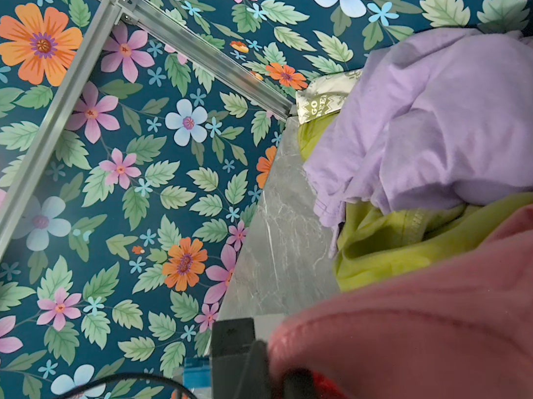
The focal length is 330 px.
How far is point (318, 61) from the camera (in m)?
0.538
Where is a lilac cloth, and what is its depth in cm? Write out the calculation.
Position in the image: (474, 115)
Opposite edges: (499, 35), (524, 190)
Span in pixels = √((524 - 499)² + (190 - 35)²) = 157 px
True span ≈ 10.9 cm
Depth = focal length · true span / span in pixels = 330 · 10.9 / 157 = 22.9 cm
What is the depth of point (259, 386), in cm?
7.4
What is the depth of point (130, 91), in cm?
61.7
